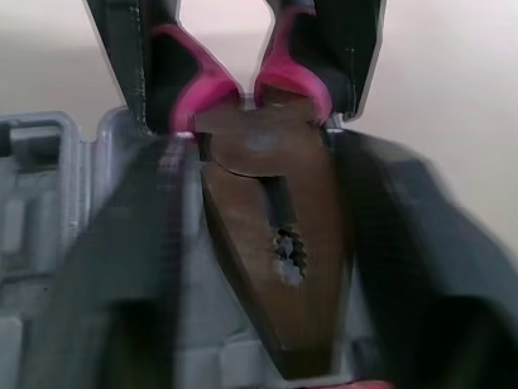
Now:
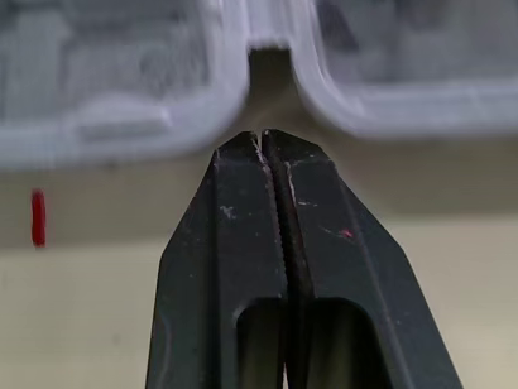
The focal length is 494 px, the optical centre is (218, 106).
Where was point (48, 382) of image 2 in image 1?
out of view
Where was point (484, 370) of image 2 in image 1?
out of view
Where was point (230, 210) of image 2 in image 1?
on the gripper
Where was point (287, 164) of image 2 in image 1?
on the gripper
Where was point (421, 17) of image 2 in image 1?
out of view
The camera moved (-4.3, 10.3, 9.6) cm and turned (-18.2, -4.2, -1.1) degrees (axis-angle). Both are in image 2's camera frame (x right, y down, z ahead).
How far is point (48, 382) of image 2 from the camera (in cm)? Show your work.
Same point in image 1: out of view, so can't triangulate
Depth ~ 9.1 cm
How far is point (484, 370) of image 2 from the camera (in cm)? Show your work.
Same point in image 1: out of view, so can't triangulate
Depth ~ 8.9 cm
